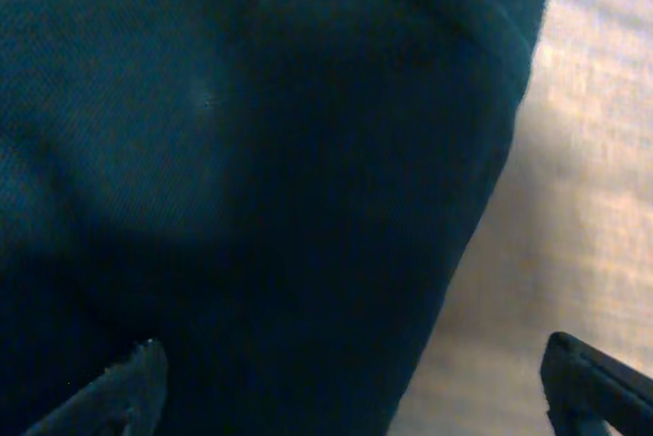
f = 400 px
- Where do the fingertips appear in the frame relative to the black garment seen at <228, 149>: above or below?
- The fingertips appear below the black garment seen at <228, 149> in the frame.
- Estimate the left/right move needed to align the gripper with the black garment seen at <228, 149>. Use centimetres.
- About 3 centimetres left.
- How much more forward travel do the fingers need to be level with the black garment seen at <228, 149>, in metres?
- Something like 0.03 metres.
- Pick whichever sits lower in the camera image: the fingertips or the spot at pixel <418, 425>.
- The spot at pixel <418, 425> is lower in the camera image.
